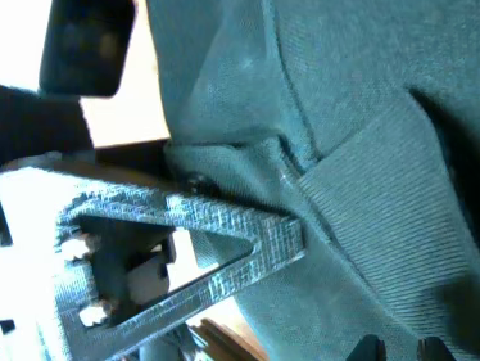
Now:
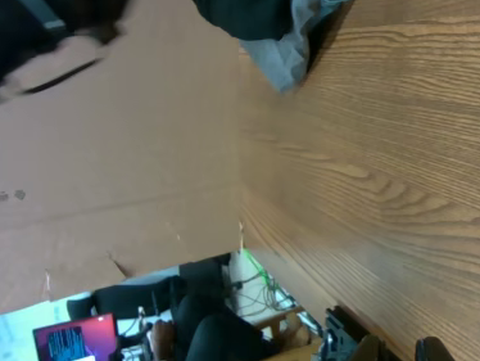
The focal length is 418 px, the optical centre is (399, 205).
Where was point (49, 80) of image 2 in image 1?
out of view
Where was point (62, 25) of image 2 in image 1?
moved
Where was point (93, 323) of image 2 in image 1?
out of view
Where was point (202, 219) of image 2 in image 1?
hidden
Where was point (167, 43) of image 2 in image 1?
out of view
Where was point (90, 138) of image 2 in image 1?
out of view
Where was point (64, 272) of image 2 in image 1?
out of view
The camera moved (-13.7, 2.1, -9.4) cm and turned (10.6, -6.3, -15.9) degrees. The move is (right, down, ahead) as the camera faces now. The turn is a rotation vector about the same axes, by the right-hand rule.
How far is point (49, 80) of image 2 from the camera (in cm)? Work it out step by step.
Same point in image 1: out of view, so can't triangulate
Estimated depth ~ 65.6 cm
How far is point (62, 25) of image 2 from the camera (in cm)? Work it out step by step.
Same point in image 1: it moved, so can't triangulate
Estimated depth ~ 37.5 cm
